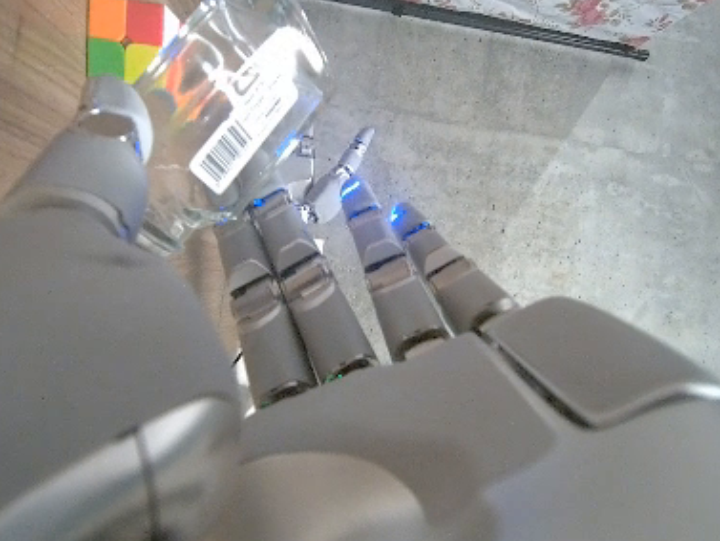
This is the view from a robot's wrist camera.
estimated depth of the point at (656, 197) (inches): 42
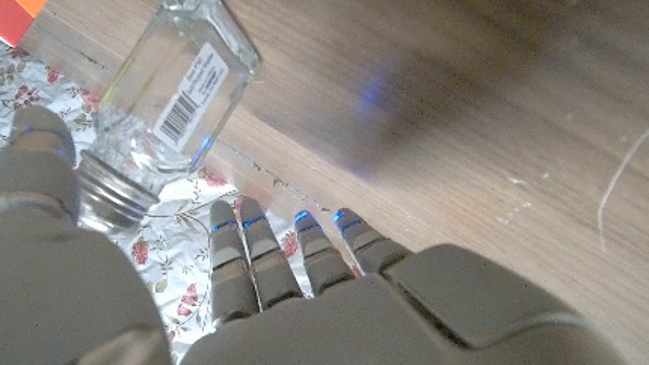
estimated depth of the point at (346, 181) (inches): 10
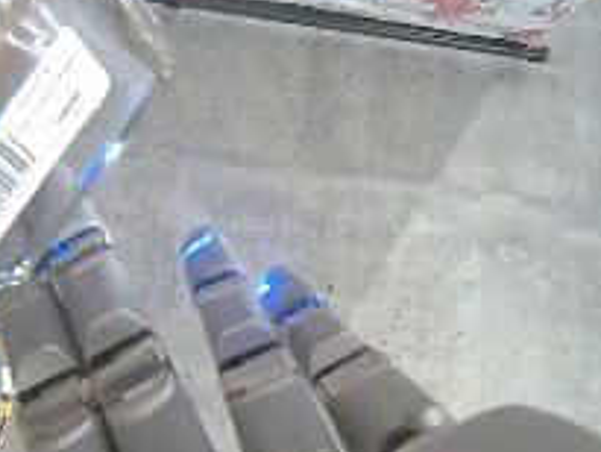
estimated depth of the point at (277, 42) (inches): 44
